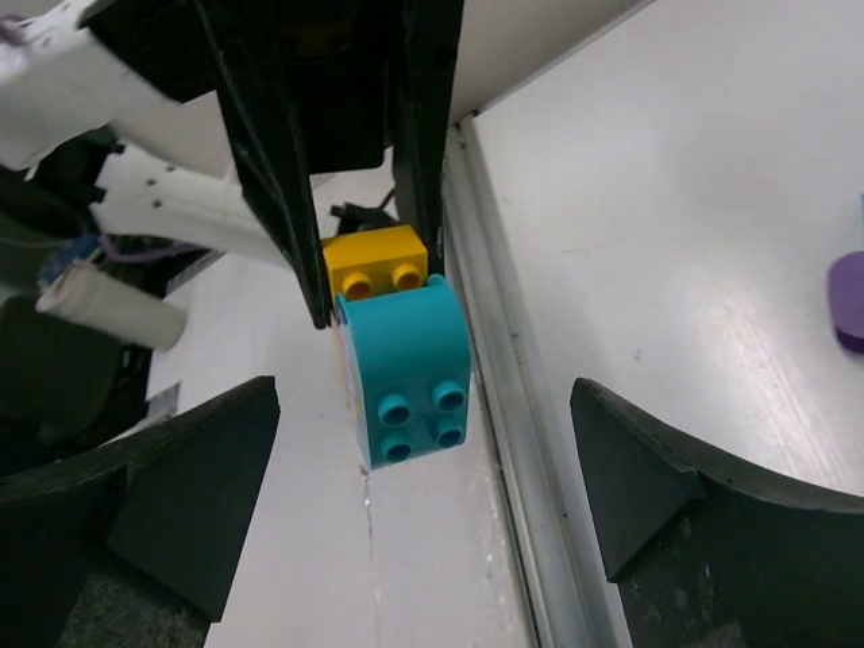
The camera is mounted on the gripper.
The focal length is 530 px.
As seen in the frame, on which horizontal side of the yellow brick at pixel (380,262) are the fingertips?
Right.

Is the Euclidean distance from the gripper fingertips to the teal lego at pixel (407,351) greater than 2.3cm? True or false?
False.

